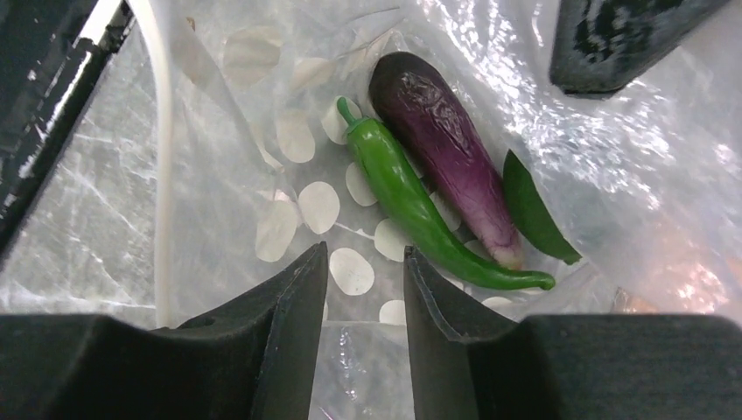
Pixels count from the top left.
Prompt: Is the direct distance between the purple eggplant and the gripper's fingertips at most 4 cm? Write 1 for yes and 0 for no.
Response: 0

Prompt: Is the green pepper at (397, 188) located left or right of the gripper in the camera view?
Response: right

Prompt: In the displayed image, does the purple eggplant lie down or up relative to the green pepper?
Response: up

